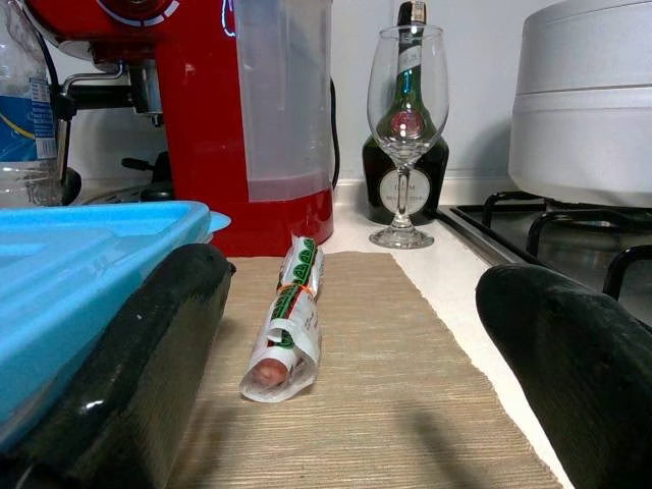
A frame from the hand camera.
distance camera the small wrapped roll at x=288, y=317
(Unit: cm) 18.7 centimetres
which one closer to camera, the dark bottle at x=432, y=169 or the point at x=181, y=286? the point at x=181, y=286
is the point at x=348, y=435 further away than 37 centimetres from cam no
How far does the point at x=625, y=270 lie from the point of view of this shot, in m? 0.241 metres
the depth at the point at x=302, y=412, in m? 0.166 metres
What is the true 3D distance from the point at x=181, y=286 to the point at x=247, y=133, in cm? 28.2 centimetres
